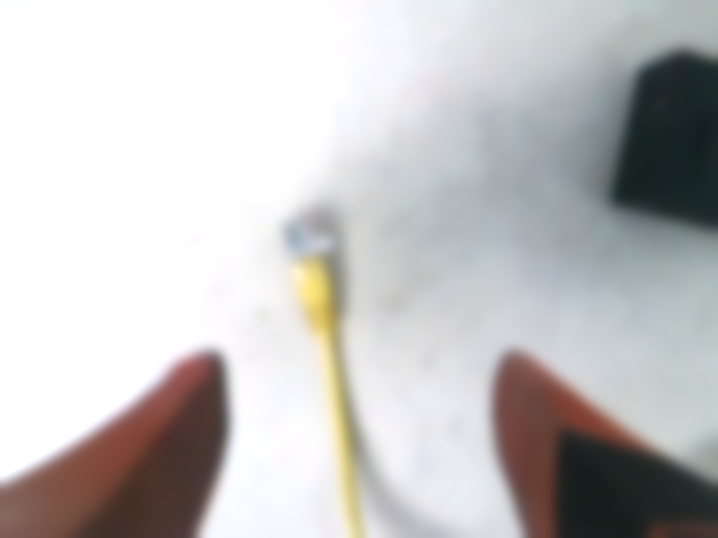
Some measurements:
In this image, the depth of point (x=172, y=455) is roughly 8.8 cm.
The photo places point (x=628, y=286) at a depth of 21.4 cm.
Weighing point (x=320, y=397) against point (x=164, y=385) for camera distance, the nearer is point (x=164, y=385).
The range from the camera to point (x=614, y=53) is 21.4 cm.
